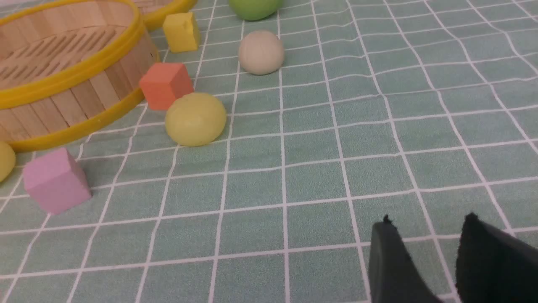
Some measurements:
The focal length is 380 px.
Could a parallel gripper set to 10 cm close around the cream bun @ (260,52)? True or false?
True
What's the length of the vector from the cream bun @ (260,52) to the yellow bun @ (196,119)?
11.5 cm
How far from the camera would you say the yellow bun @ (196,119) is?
33.0 cm
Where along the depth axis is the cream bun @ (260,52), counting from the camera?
39.8 cm
